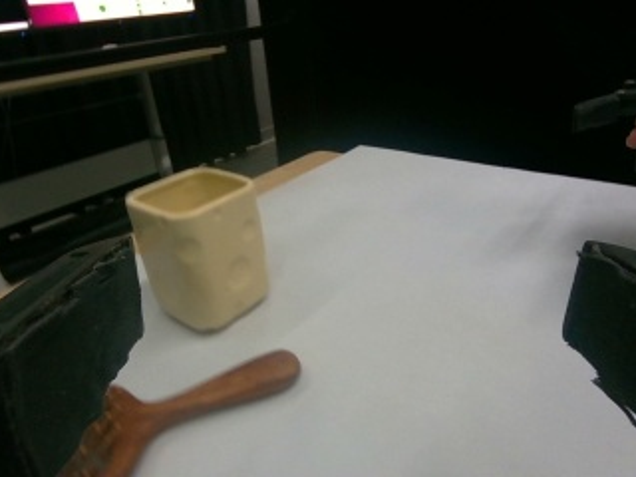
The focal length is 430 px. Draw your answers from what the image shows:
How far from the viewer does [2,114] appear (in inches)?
58.60

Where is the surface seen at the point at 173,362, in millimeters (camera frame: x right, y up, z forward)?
(-111, -96, 331)

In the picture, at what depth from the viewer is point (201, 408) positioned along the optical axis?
0.277m

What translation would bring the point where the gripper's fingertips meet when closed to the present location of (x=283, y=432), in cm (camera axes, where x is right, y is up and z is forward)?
(-3.0, -11.4, 15.7)

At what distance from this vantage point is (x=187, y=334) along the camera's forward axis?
359mm

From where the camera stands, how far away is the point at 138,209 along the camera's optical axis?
32.2cm

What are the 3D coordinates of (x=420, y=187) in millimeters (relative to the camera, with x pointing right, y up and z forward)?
(138, 69, 586)

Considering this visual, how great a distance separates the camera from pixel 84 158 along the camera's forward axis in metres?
1.725

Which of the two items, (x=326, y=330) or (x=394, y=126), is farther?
(x=394, y=126)

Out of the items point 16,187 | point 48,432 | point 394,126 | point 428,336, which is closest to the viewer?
point 48,432

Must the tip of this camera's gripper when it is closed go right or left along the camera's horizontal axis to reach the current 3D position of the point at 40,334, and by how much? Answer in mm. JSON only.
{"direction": "left", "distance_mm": 48}

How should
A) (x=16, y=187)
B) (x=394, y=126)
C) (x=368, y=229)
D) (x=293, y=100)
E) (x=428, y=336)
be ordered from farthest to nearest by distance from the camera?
(x=16, y=187) > (x=293, y=100) > (x=394, y=126) > (x=368, y=229) > (x=428, y=336)

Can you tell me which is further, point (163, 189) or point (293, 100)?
point (293, 100)

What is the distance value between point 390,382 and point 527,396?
0.088 meters

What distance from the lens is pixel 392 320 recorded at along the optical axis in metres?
0.355

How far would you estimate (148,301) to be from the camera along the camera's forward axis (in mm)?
402

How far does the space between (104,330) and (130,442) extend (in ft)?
0.706

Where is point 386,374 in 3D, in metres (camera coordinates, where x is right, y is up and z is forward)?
(0.049, -0.097, 0.306)

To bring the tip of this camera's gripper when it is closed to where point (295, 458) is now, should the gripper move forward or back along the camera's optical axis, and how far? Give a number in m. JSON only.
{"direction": "forward", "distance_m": 0.141}

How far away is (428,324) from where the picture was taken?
0.348m

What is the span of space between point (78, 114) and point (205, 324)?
5.555 ft

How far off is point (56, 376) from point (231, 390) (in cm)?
23.1

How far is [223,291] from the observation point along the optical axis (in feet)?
1.119

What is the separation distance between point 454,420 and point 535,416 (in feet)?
0.164

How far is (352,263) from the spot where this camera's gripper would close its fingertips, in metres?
0.324

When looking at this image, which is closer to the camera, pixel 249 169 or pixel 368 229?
pixel 368 229

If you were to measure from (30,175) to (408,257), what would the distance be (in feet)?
5.393
